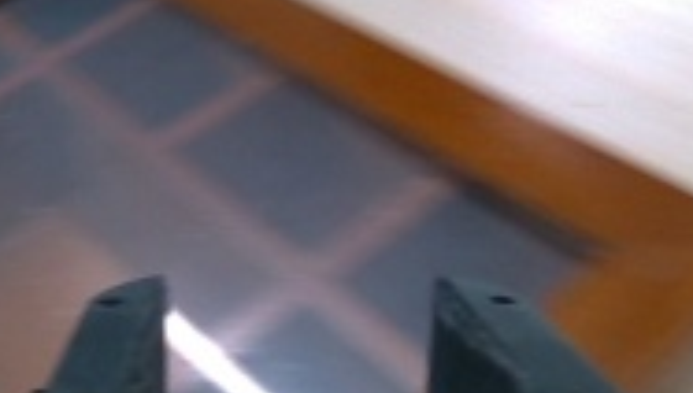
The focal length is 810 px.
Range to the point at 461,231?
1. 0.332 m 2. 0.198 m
2
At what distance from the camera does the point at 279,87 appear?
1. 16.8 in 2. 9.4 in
2
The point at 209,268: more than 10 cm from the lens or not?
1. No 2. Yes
2
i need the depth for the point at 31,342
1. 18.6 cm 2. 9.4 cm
1
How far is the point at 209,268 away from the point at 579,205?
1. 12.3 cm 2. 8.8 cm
2
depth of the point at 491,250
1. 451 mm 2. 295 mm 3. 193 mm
3
